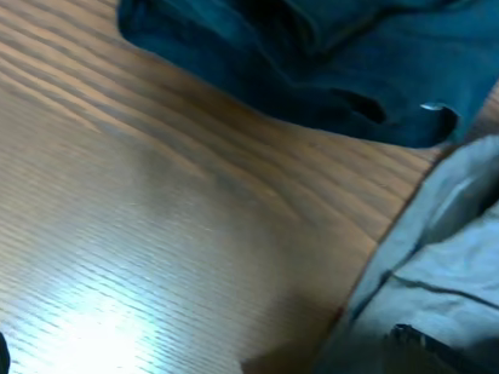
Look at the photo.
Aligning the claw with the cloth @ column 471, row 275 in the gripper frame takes 7.1 inches to the right and 3.1 inches down.
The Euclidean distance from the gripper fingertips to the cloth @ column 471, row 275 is 9.4 inches.
